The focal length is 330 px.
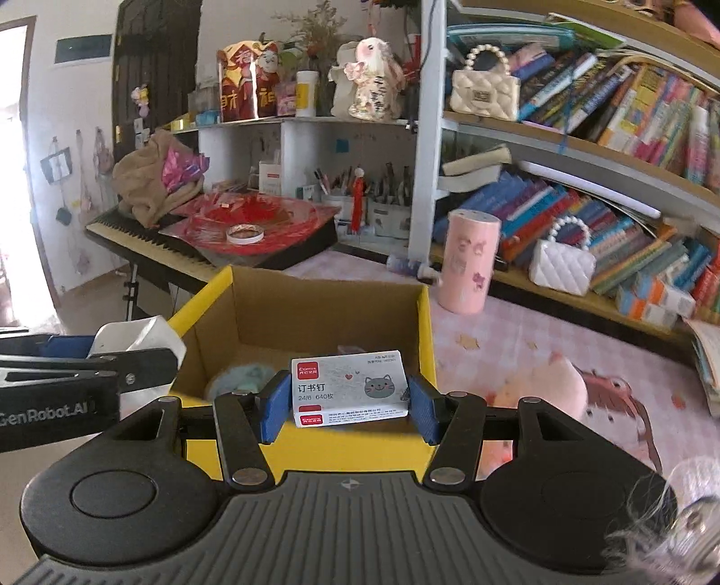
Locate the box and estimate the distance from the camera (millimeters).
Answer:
(425,329), 297 millimeters

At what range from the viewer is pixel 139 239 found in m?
0.787

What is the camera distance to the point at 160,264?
2.177ft

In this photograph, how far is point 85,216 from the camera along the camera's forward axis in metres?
1.782

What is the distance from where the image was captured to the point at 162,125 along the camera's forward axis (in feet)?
4.665

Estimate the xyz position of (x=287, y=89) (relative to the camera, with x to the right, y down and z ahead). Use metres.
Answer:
(-0.162, -0.557, 0.758)

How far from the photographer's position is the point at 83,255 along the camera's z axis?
1875mm

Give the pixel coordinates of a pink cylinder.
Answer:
(468, 261)

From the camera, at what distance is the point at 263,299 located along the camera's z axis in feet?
1.311

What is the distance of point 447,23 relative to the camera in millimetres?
451

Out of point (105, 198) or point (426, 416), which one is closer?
point (426, 416)

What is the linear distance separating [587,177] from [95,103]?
8.902 feet

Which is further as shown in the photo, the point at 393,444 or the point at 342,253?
the point at 342,253

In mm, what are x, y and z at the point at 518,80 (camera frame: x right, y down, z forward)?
(293, -378, 435)

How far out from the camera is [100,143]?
1703 millimetres

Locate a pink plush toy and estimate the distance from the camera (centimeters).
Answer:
(547, 387), 29.5 centimeters

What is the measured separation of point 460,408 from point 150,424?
0.279ft

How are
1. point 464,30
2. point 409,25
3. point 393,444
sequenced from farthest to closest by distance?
point 409,25
point 464,30
point 393,444

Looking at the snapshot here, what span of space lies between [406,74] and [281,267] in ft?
1.601

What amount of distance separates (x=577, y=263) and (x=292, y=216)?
2.002 ft
